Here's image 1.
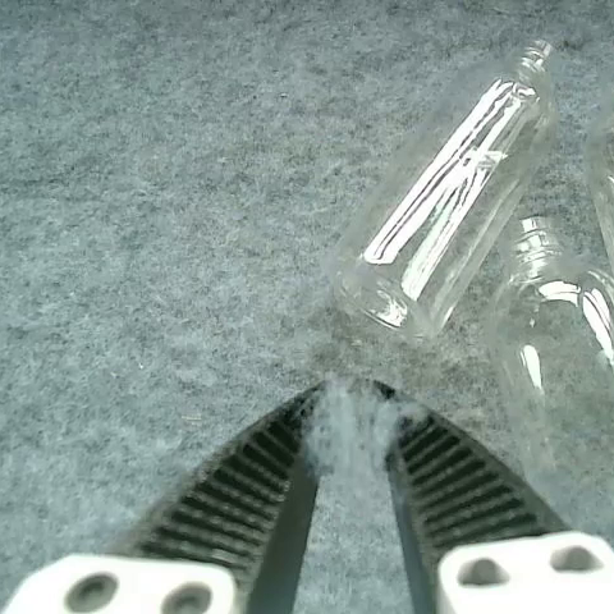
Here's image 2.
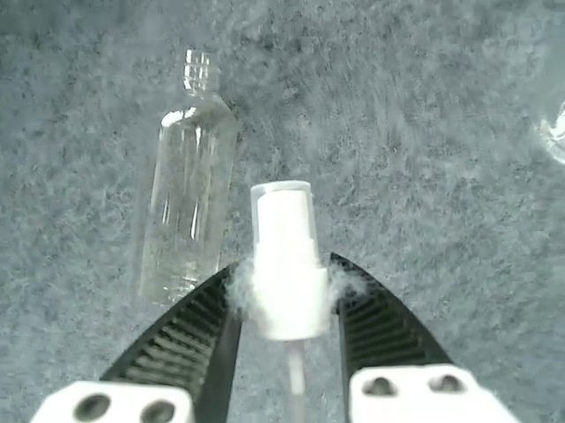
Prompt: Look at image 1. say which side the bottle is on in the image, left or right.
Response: right

